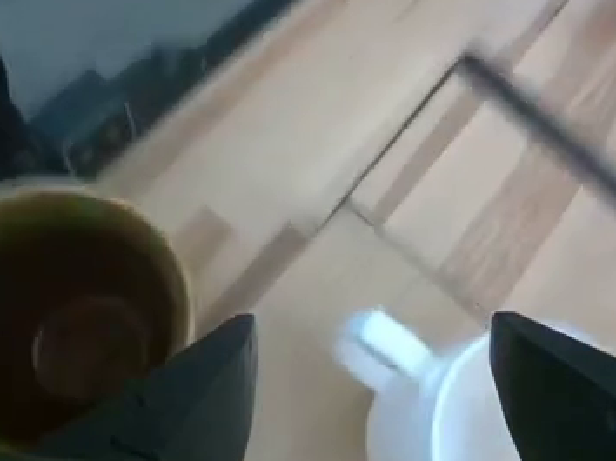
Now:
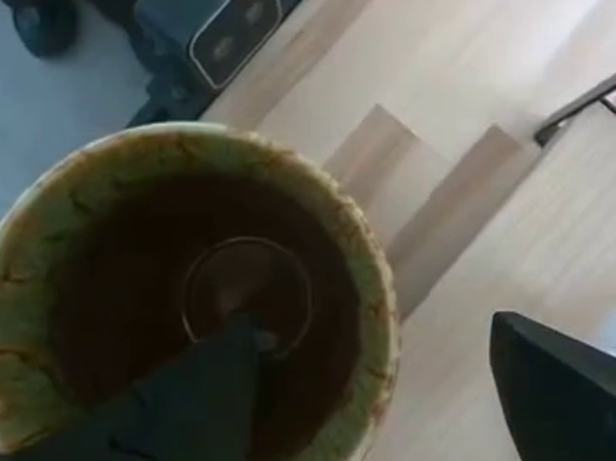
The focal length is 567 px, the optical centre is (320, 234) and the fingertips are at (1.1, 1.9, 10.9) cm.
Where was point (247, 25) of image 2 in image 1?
[108, 142]
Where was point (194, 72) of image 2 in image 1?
[65, 170]
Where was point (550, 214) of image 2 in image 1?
[318, 278]
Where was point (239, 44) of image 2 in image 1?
[101, 154]
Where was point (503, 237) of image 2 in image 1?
[287, 293]
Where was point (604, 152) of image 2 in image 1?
[352, 242]
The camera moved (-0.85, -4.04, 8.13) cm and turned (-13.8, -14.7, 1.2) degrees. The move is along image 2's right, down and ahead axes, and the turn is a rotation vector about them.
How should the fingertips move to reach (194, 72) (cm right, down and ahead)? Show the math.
Same point in image 1: (65, 170)
Lens distortion: small
Without the rotation = (65, 170) rotated by (13.8, 14.7, -1.2) degrees = (214, 39)
Shift in y = 39 - 72 = -33 px
Pixels from centre = 39 - 234 = -195 px
Depth = (focal length * move down - pixels from centre * move ahead) / shift = (567 * (-4.04) - (-195) * 8.13) / (-33) = (-2290.68 - (-1585.35)) / (-33) = -705.33 / (-33) = 21.4 cm
Right of the camera = (x - centre x) * depth / focal length = (194 - 320) * 21.4 / 567 = -4.8 cm
Down from the camera = (y - centre y) * depth / focal length = (72 - 234) * 21.4 / 567 = -6.1 cm
Offset = (right, down, depth) - fingertips = (-4.8, -6.1, 21.4) - (1.1, 1.9, 10.9) = (-5.9, -8.0, 10.5) cm
If I closed now, would that point be between the fingertips? no
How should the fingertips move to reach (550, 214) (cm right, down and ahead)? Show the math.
Same point in image 1: (318, 278)
Lens distortion: small
Without the rotation = (318, 278) rotated by (13.8, 14.7, -1.2) degrees = (468, 137)
Shift in x = 468 - 550 = -82 px
Pixels from centre = 468 - 320 = 148 px
Depth = (focal length * move right - pixels from centre * move ahead) / shift = (567 * (-0.85) - 148 * 8.13) / (-82) = (-481.95 - 1203.24) / (-82) = -1685.19 / (-82) = 20.6 cm
Right of the camera = (x - centre x) * depth / focal length = (550 - 320) * 20.6 / 567 = 8.4 cm
Down from the camera = (y - centre y) * depth / focal length = (214 - 234) * 20.6 / 567 = -0.7 cm
Offset = (right, down, depth) - fingertips = (8.4, -0.7, 20.6) - (1.1, 1.9, 10.9) = (7.3, -2.6, 9.7) cm
If I closed now, would that point be between the fingertips? no
